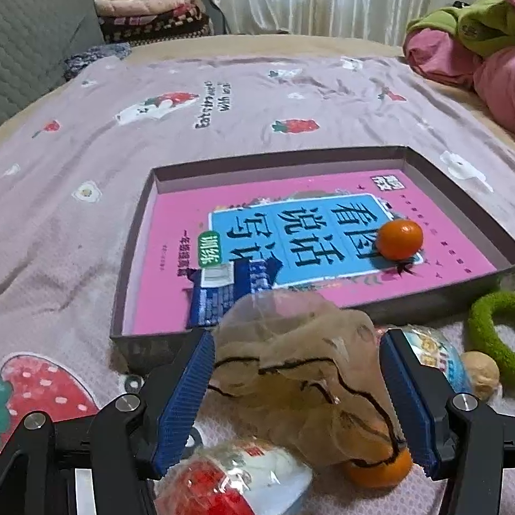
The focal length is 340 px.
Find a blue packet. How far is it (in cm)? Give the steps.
Position in the image: (218, 285)
Edge pixels: (191, 300), (274, 280)
Span in pixels = √((274 - 191)² + (300 - 280)²) = 85 px
Physical span ≈ 5.5 cm
Distance = focal length × physical span / span in pixels = 340 × 5.5 / 85 = 22.0 cm
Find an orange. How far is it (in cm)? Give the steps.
Position in the image: (398, 238)
Edge pixels: (399, 219), (399, 261)
Span in pixels = 261 - 219 = 42 px
Physical span ≈ 3.4 cm
Distance = focal length × physical span / span in pixels = 340 × 3.4 / 42 = 27.5 cm
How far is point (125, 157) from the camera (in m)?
0.402
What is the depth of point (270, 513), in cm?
10.6
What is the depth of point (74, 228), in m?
0.285
